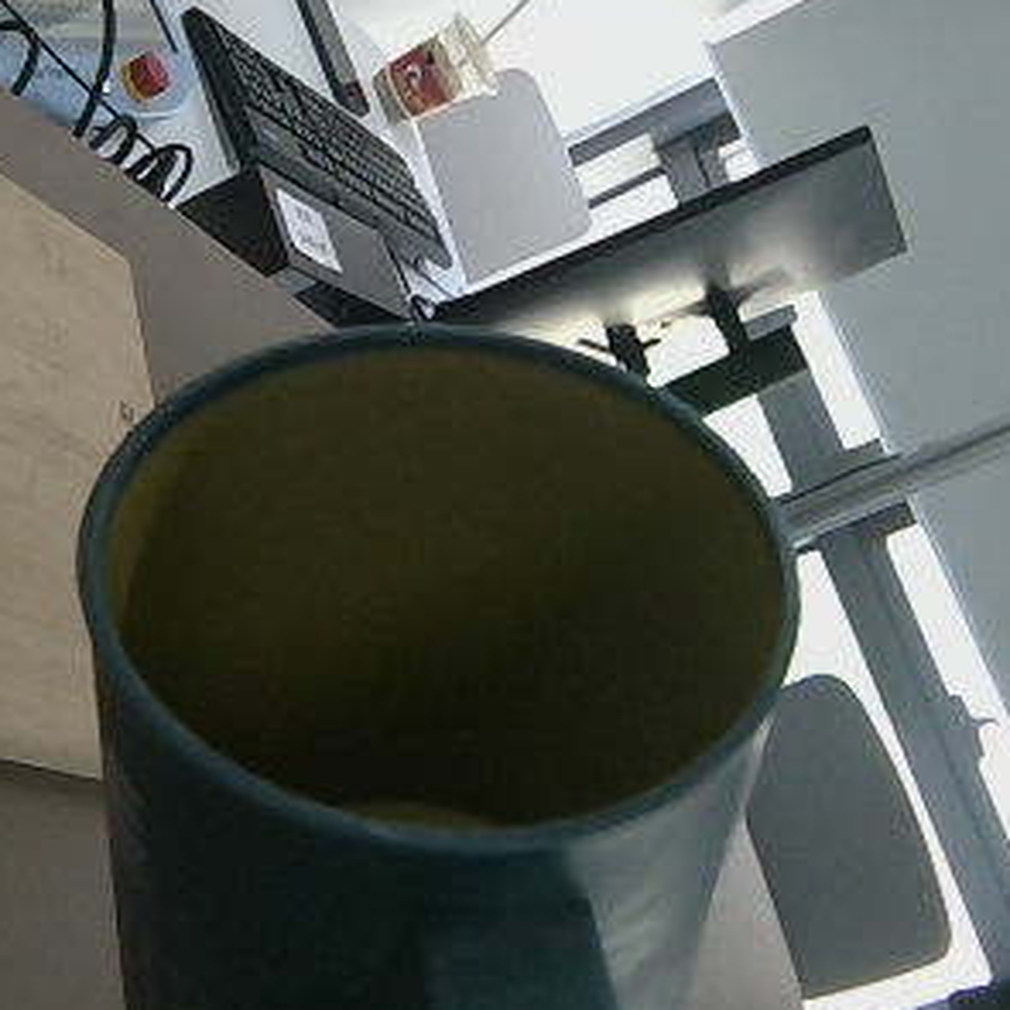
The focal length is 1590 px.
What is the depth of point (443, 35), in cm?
182.1
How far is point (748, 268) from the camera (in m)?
1.244
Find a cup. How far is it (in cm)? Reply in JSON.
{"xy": [443, 597], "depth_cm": 20.2}
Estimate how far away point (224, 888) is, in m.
0.138
